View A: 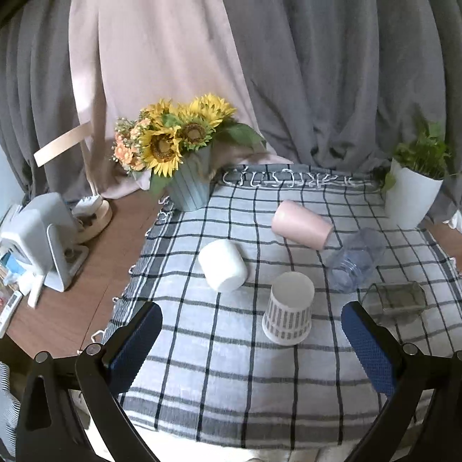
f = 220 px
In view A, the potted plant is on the right.
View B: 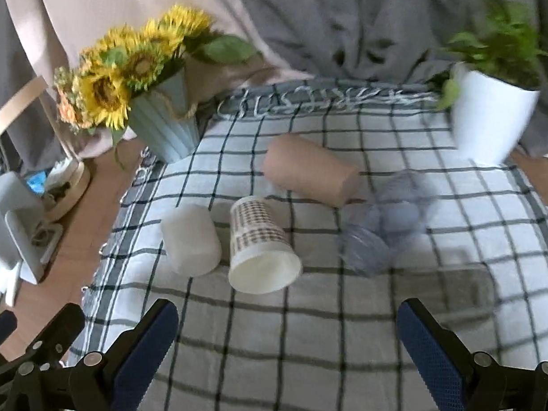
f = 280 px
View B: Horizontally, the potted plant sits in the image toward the left.
